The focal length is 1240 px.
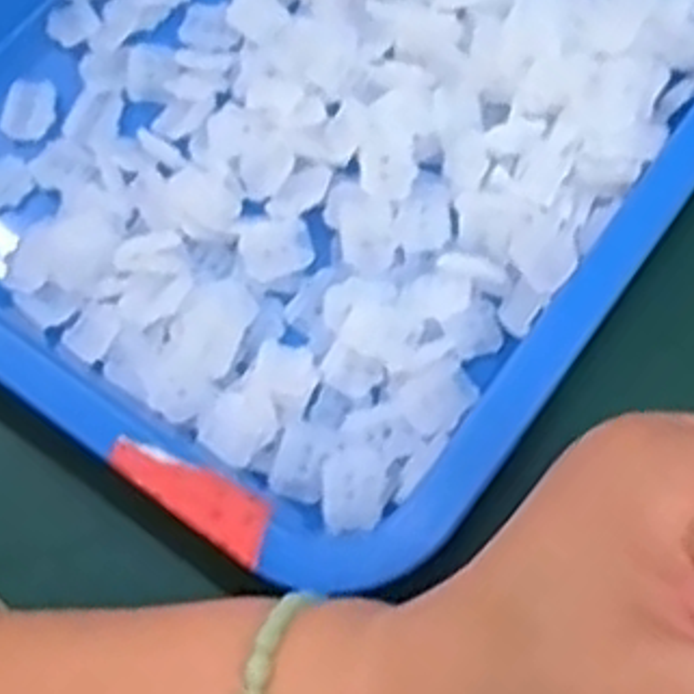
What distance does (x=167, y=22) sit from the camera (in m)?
0.433

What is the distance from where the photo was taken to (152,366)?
0.361m

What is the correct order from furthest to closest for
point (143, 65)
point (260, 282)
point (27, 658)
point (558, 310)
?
point (143, 65) → point (260, 282) → point (558, 310) → point (27, 658)

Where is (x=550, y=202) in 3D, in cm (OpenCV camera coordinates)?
(6.0, -4.3, 36.0)

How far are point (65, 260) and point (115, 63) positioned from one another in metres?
0.082

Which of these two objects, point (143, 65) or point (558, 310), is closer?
point (558, 310)

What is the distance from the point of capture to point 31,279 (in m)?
0.391

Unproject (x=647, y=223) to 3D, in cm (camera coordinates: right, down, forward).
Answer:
(8.4, -3.5, 34.1)

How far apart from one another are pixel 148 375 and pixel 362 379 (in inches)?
2.42

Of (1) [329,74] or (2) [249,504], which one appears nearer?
(2) [249,504]

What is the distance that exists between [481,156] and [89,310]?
12.6 cm

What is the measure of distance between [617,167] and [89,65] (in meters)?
0.186

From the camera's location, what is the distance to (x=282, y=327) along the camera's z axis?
0.374 meters

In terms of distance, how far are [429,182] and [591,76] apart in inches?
2.35

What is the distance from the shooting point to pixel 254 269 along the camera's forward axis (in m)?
0.378

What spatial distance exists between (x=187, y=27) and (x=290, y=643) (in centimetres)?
23.6

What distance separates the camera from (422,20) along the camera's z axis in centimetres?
39.9

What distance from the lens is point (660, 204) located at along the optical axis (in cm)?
34.3

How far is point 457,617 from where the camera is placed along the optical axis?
10.36 inches

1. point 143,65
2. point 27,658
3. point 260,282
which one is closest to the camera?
point 27,658

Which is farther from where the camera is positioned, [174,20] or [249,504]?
[174,20]

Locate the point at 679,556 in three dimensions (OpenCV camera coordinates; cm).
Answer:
(6.4, 4.0, 23.7)

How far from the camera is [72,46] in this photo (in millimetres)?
430
